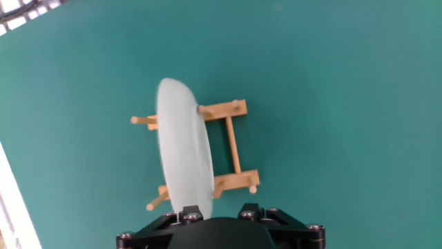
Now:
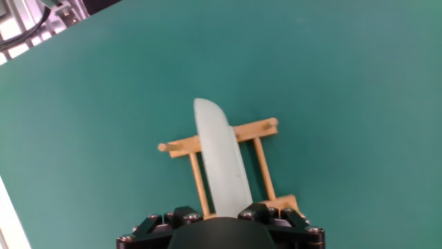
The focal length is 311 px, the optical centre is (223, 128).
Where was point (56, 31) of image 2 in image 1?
[52, 6]
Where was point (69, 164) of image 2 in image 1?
[59, 130]
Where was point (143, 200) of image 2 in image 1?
[124, 166]
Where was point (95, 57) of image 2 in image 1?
[86, 33]
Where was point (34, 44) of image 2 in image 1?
[31, 18]
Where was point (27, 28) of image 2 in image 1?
[25, 2]
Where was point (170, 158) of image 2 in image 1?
[148, 130]
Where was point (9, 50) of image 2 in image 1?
[8, 22]
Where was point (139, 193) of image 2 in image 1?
[121, 159]
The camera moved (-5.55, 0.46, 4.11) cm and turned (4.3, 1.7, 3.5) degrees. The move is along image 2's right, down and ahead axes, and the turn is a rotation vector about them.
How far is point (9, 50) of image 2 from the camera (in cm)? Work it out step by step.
Same point in image 1: (8, 22)
Lens distortion: small
Corrected for the turn = (8, 22) rotated by (-4.3, -1.7, -3.5) degrees = (-7, 59)
Disparity in x = -7 - 9 = -16 px
Pixels from centre = -7 - 223 = -230 px
Depth = (focal length · move right - pixels from centre · move ahead) / disparity = (311 · (-5.55) - (-230) · 4.11) / (-16) = (-1726.05 - (-945.3)) / (-16) = -780.75 / (-16) = 48.8 cm
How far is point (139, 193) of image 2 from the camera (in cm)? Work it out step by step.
Same point in image 1: (121, 159)
Lens distortion: small
Corrected for the turn = (121, 159) rotated by (-4.3, -1.7, -3.5) degrees = (112, 190)
Disparity in x = 112 - 139 = -27 px
Pixels from centre = 112 - 223 = -111 px
Depth = (focal length · move right - pixels from centre · move ahead) / disparity = (311 · (-5.55) - (-111) · 4.11) / (-27) = (-1726.05 - (-456.21)) / (-27) = -1269.84 / (-27) = 47.0 cm
